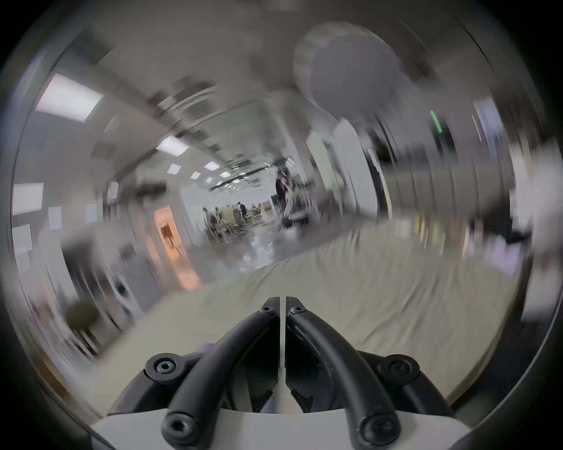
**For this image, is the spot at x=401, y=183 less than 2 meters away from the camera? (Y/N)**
Y

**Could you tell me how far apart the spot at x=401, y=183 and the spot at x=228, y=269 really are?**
2.956 meters

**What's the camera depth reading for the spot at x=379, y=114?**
1.022 meters

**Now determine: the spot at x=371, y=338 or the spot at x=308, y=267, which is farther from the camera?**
the spot at x=308, y=267

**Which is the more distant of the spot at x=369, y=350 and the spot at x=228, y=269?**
the spot at x=228, y=269

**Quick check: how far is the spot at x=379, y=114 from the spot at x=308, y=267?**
1.333 meters

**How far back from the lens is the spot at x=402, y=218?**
1.144 meters

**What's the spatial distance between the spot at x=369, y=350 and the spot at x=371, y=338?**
0.044 meters

